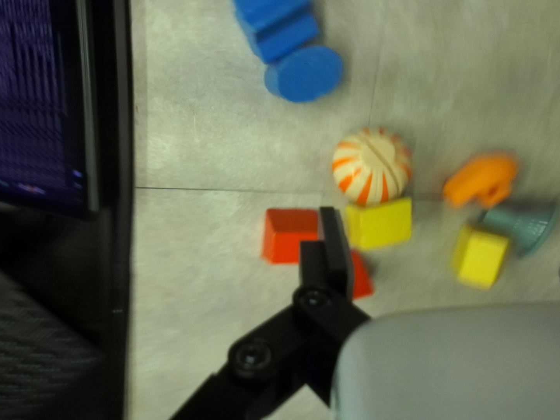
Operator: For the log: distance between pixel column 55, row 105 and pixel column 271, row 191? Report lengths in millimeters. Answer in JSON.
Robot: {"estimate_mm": 153}
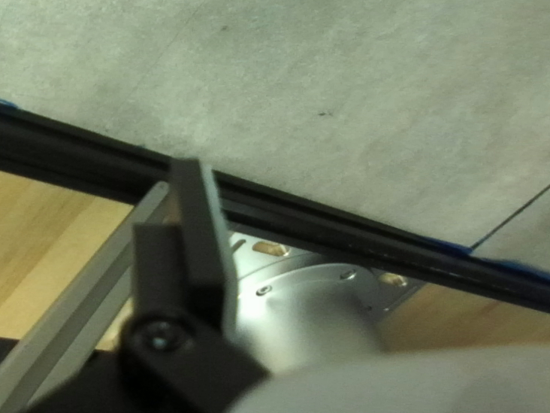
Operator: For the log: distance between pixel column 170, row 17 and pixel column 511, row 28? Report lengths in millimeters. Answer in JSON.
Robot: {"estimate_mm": 178}
